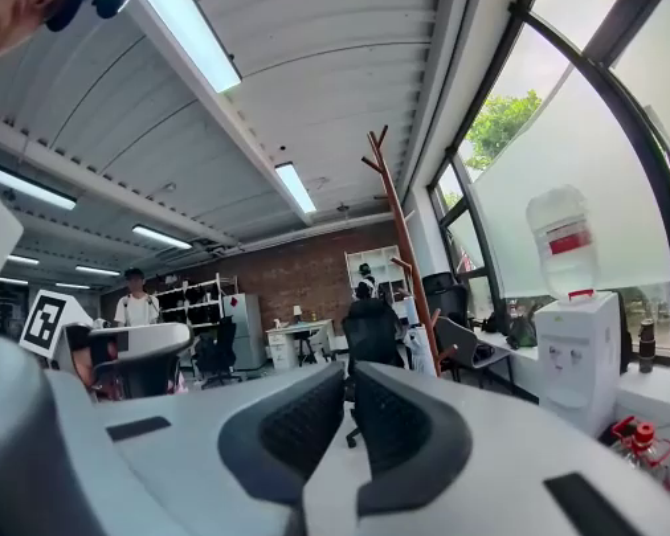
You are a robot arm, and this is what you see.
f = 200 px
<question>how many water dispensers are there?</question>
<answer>just one</answer>
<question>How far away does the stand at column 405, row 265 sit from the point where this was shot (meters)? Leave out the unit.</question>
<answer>0.64</answer>
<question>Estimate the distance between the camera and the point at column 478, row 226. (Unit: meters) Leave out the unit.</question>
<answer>1.88</answer>
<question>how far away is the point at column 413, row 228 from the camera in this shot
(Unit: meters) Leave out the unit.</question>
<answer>3.42</answer>
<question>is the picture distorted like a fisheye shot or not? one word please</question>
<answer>fisheye</answer>
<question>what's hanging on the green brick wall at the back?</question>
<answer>the brick wall is brown, not green</answer>
